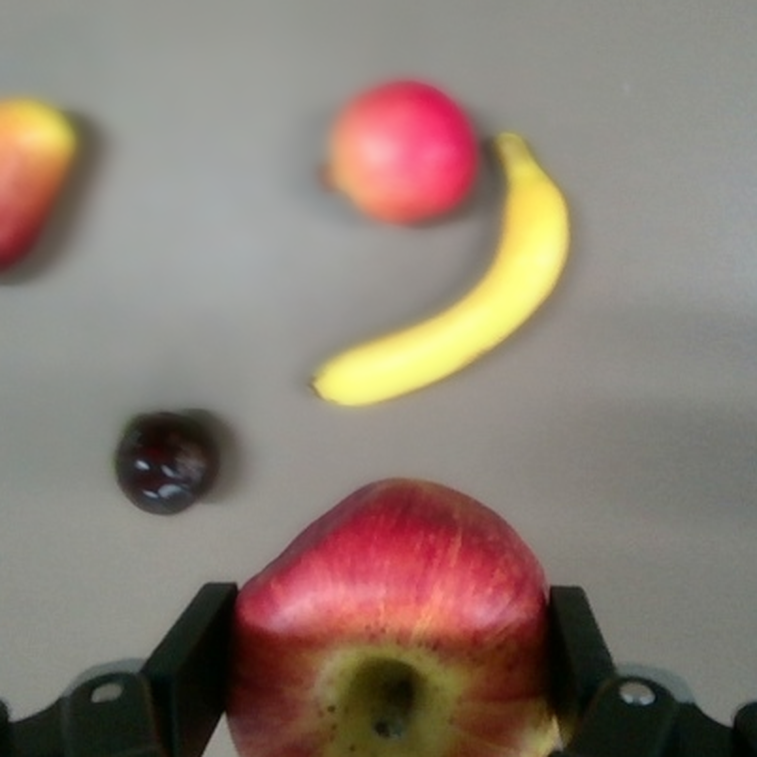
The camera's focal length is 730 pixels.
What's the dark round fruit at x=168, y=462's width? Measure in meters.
Close to 0.058 m.
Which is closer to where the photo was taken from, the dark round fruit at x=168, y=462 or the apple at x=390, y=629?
Pretty sure it's the apple.
